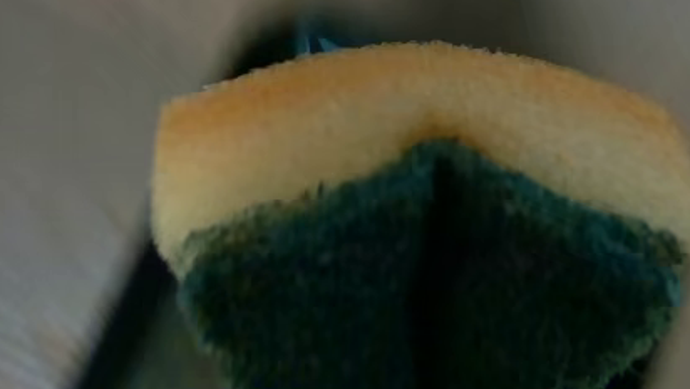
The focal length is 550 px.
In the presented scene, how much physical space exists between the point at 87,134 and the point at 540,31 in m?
0.20

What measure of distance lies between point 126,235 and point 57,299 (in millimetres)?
34

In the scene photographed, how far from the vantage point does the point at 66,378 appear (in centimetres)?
22.1

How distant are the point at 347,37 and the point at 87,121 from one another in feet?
0.37

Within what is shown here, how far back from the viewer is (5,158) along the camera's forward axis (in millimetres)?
230

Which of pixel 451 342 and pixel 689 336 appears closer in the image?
pixel 451 342

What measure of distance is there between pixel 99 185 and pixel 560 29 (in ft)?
0.69

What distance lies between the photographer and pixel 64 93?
0.767 feet

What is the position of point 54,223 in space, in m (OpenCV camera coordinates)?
(-0.112, 0.011, 0.228)

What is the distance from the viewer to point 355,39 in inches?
9.46

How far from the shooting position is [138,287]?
22.5 cm

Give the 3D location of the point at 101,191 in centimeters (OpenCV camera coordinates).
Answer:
(-9.5, -0.1, 23.0)

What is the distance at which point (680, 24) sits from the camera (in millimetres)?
246

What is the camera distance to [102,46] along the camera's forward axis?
0.775 ft

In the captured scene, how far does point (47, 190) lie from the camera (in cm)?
22.9

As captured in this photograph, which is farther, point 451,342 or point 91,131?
point 91,131
